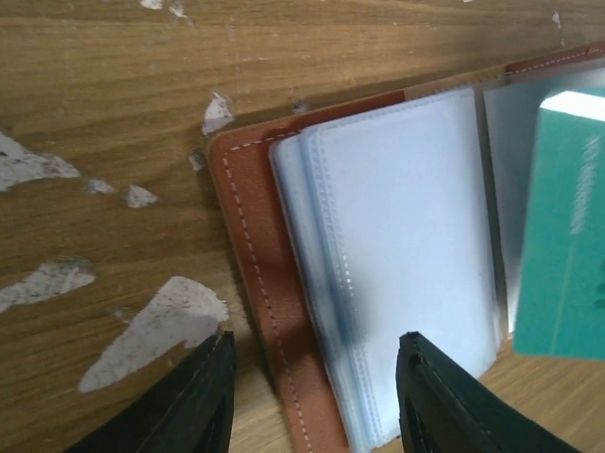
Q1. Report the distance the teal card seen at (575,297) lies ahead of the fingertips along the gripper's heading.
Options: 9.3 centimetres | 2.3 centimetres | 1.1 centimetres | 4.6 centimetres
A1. 2.3 centimetres

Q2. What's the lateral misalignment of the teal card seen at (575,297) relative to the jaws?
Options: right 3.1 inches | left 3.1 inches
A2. right 3.1 inches

